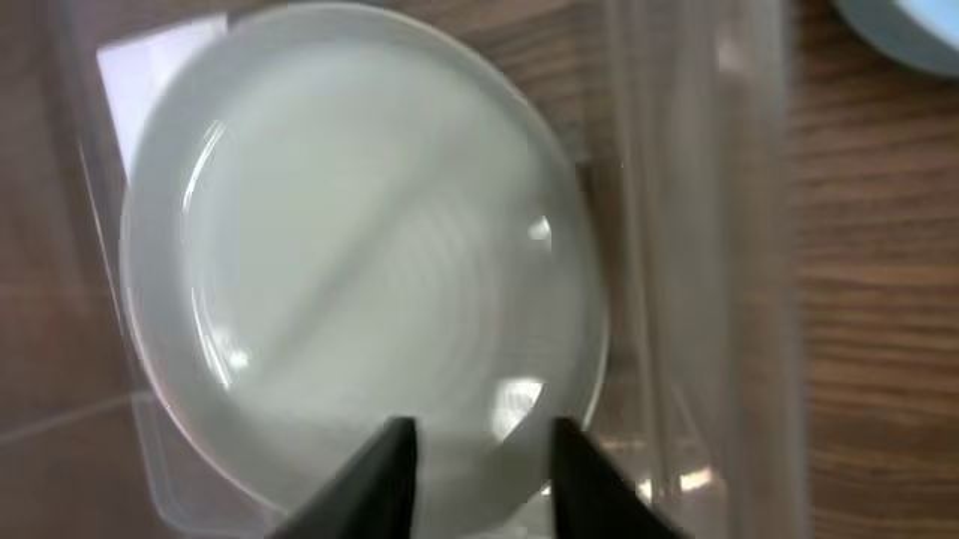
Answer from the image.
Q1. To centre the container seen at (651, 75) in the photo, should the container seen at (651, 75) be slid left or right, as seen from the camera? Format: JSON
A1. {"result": "left"}

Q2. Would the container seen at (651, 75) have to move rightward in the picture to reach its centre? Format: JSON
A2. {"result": "no"}

